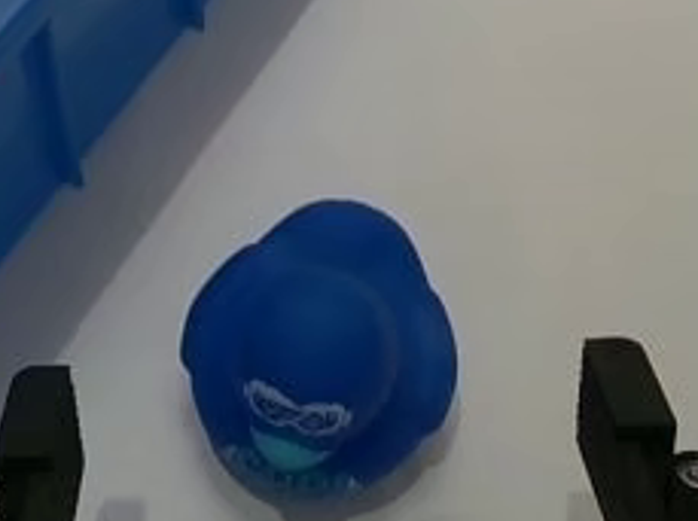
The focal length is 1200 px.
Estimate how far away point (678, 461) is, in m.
0.152
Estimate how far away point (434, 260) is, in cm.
23.6
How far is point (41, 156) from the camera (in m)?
0.222
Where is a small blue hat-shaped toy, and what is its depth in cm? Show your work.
Location: (318, 357)
Edges: (259, 239), (380, 481)
Size in the image = √((380 - 259)² + (481 - 239)²) = 271 px
Real size ≈ 4.4 cm
Depth = focal length · real size / size in the image = 1200 · 4.4 / 271 = 19.5 cm
